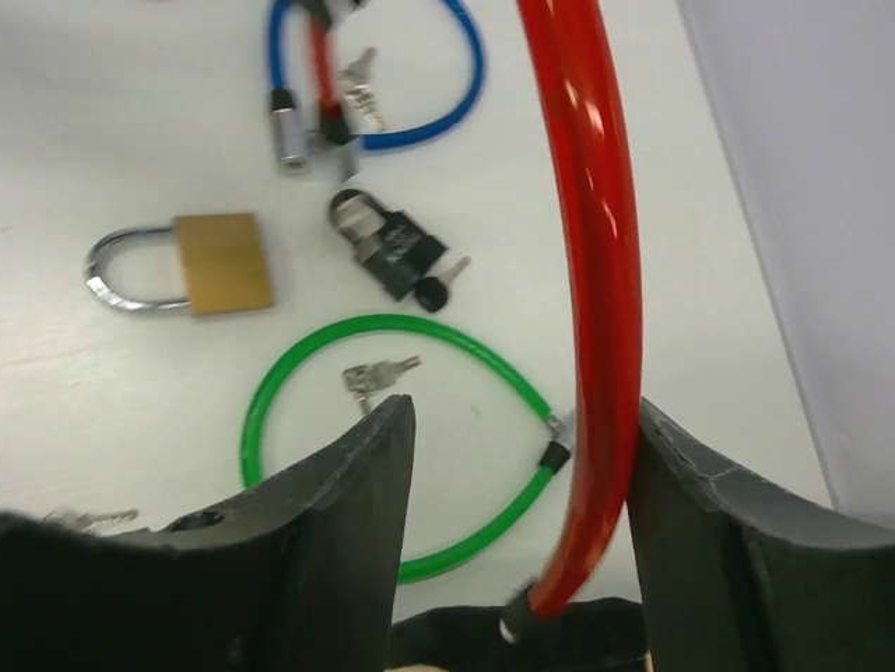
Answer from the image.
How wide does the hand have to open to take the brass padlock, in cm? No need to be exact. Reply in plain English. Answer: Just about 5 centimetres.
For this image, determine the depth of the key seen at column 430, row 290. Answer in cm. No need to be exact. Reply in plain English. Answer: Looks like 47 centimetres.
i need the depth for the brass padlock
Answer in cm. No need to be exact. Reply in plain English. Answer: About 39 centimetres.
